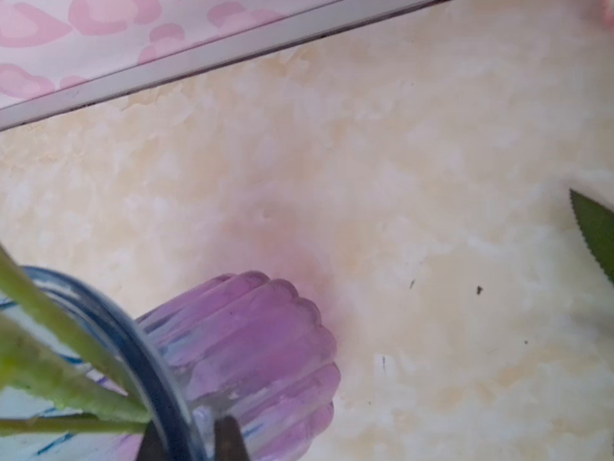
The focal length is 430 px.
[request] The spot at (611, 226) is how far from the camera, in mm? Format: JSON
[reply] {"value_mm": 272}
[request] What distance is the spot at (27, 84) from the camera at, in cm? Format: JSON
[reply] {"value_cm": 36.5}
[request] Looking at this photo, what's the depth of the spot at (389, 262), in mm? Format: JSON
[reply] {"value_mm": 297}
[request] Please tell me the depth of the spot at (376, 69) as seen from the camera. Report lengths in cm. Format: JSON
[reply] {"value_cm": 31.6}
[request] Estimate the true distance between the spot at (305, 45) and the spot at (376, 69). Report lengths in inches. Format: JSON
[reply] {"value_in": 2.2}
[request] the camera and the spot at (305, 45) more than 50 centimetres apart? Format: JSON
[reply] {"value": false}
